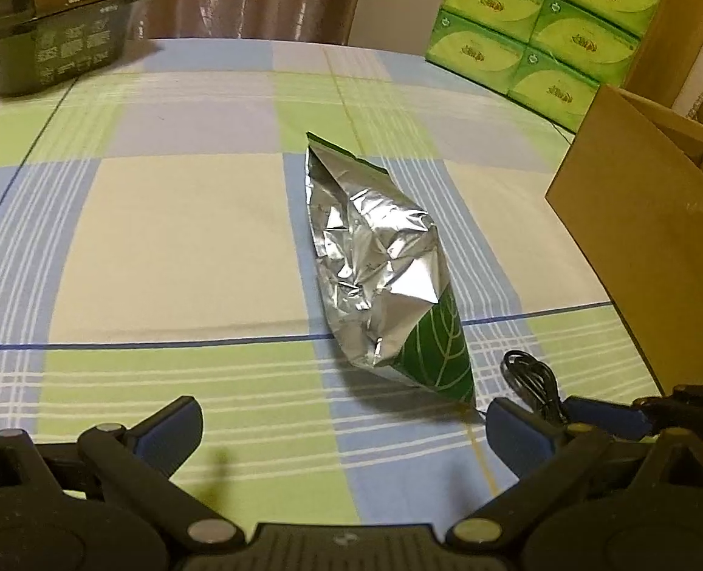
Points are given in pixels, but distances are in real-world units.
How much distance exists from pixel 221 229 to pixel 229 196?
36mm

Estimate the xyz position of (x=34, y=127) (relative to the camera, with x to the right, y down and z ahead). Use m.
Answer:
(-0.282, -0.143, 0.317)

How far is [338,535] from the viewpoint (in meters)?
0.06

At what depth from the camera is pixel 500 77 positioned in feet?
1.79

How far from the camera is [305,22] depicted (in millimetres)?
1260

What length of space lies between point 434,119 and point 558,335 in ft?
0.90

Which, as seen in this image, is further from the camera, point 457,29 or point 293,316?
point 457,29

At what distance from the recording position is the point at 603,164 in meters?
0.32

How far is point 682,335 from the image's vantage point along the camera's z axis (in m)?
0.25

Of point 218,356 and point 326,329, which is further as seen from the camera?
point 326,329

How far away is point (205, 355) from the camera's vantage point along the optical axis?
0.22 m

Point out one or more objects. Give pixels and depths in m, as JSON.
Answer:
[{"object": "dark green wrapped package", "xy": [57, 2], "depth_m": 0.295}]

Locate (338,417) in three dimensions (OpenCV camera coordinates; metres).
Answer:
(-0.006, 0.064, 0.216)

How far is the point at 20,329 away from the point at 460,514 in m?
0.25

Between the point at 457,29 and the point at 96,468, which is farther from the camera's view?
the point at 457,29

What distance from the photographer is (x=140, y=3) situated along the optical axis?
0.39m

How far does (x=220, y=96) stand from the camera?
0.40 meters

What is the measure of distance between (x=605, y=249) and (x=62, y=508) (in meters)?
0.38
